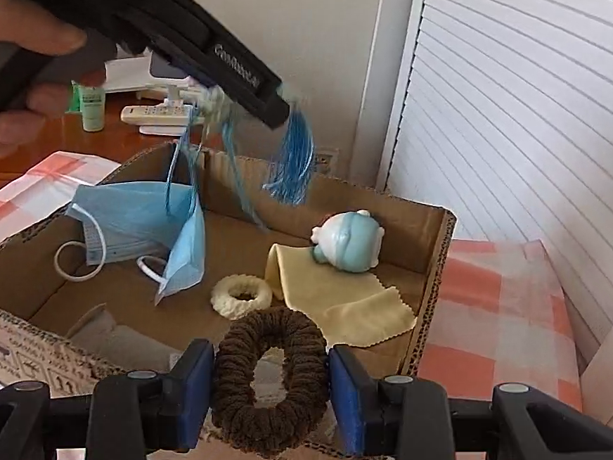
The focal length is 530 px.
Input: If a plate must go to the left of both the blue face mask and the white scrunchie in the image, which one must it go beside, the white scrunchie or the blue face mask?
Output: the blue face mask
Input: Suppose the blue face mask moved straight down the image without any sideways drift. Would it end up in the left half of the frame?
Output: yes
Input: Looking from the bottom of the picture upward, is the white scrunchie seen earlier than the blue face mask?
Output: yes
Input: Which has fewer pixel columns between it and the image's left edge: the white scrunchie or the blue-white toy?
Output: the white scrunchie
